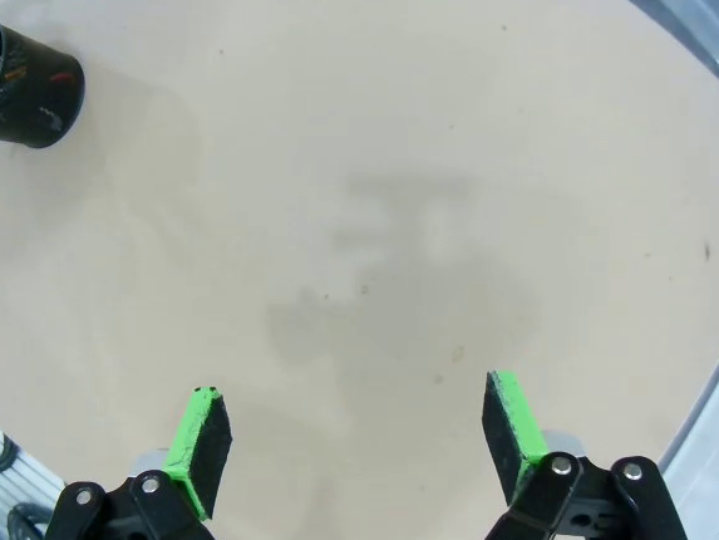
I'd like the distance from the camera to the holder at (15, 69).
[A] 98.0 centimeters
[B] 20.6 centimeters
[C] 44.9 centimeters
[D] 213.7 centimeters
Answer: B
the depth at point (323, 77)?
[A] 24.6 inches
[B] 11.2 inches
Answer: B
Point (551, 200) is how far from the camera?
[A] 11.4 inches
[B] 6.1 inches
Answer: A
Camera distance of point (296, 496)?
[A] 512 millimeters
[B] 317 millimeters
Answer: B
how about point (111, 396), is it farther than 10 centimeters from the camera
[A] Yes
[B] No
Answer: A
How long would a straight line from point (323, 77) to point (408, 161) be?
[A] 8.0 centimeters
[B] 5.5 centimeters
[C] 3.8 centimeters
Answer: A
